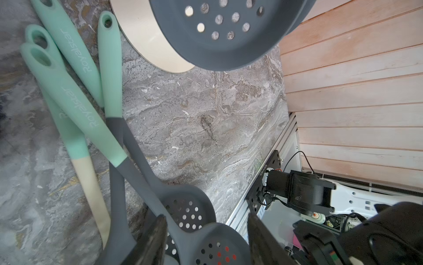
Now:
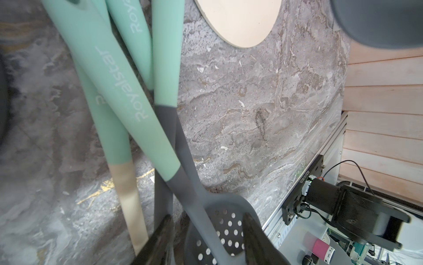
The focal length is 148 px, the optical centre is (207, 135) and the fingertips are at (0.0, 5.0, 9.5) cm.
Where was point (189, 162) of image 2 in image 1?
[141, 159]
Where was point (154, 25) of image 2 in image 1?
[100, 66]
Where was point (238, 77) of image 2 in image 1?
[178, 93]
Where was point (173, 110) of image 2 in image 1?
[120, 120]
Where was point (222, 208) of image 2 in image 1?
[179, 197]
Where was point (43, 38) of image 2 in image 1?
[23, 80]
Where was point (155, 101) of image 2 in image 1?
[106, 114]
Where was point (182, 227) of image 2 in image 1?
[145, 216]
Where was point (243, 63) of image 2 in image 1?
[181, 83]
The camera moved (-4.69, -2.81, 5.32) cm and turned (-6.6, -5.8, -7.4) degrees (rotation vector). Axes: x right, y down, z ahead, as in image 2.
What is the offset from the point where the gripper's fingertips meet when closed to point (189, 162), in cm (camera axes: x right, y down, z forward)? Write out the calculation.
Same point in image 1: (141, 159)
Lens distortion: small
Corrected for the turn = (141, 159) rotated by (6.6, 5.8, 7.4) degrees = (157, 134)
Disparity in x = 157 − 189 = -32 px
Pixels from centre = 157 − 207 = -50 px
Depth = (focal length × move right − pixels from centre × move ahead) ÷ disparity = (148 × (-4.69) − (-50) × 5.32) ÷ (-32) = (-694.12 − (-266)) ÷ (-32) = -428.12 ÷ (-32) = 13.4 cm
Right of the camera ≈ -1.7 cm
Down from the camera ≈ 2.3 cm
Offset = (right, down, depth) − fingertips = (-1.7, 2.3, 13.4) − (0.0, 5.0, 9.5) = (-1.7, -2.7, 3.9) cm
Between the fingers? no
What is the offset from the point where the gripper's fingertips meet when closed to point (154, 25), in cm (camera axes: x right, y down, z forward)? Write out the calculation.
Same point in image 1: (100, 66)
Lens distortion: small
Corrected for the turn = (100, 66) rotated by (6.6, 5.8, 7.4) degrees = (126, 37)
Disparity in x = 126 − 154 = -28 px
Pixels from centre = 126 − 207 = -81 px
Depth = (focal length × move right − pixels from centre × move ahead) ÷ disparity = (148 × (-4.69) − (-81) × 5.32) ÷ (-28) = (-694.12 − (-430.92)) ÷ (-28) = -263.2 ÷ (-28) = 9.4 cm
Right of the camera ≈ -3.4 cm
Down from the camera ≈ -6.6 cm
Offset = (right, down, depth) − fingertips = (-3.4, -6.6, 9.4) − (0.0, 5.0, 9.5) = (-3.4, -11.6, -0.1) cm
Between the fingers? no
